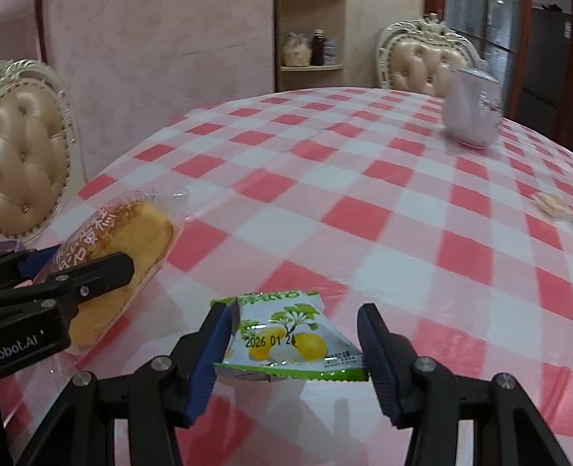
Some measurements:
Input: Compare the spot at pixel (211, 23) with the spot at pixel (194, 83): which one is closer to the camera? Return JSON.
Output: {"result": "spot at pixel (211, 23)"}
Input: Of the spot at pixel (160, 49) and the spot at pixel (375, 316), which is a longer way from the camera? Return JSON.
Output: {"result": "spot at pixel (160, 49)"}
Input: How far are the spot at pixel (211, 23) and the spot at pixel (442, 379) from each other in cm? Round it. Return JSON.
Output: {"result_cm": 109}
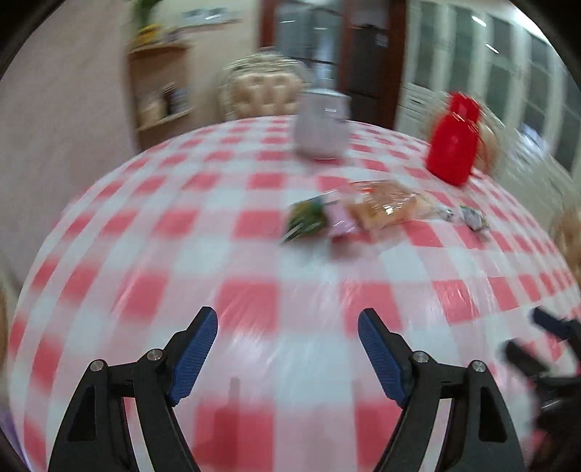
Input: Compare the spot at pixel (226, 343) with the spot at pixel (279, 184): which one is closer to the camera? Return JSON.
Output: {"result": "spot at pixel (226, 343)"}
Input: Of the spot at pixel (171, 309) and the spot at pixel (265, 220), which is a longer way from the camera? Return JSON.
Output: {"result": "spot at pixel (265, 220)"}
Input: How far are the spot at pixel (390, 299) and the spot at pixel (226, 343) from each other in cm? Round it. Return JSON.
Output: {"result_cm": 15}
